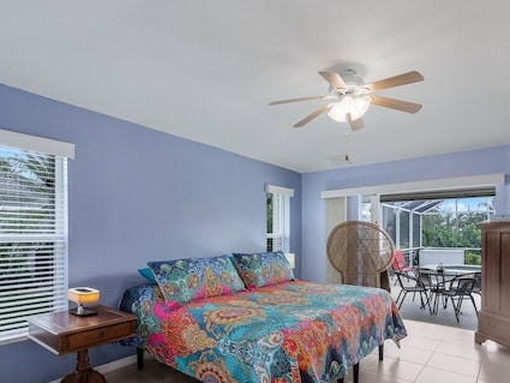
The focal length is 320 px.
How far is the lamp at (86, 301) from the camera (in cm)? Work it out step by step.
Edges: (68, 297), (100, 297)
Physical span ≈ 25.5 cm
Span in the image = 100 − 68 = 32 px
Distance from the camera = focal length × physical span / span in the image = 320 × 25.5 / 32 = 255.0 cm
